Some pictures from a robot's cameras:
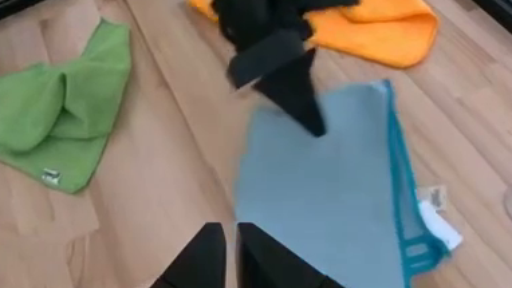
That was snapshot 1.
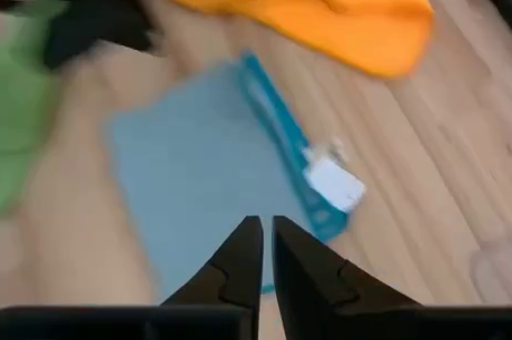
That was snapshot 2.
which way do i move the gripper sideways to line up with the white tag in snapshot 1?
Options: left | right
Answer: right
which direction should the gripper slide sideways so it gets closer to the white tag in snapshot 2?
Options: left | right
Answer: right
